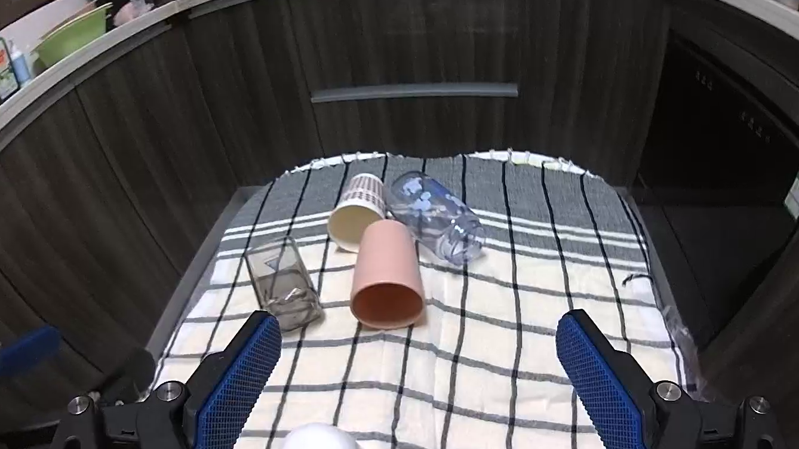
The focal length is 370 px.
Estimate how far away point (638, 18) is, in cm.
72.7
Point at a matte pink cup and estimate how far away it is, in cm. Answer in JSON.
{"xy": [387, 297], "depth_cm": 38.4}
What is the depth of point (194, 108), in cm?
97.6
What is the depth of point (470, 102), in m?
0.973
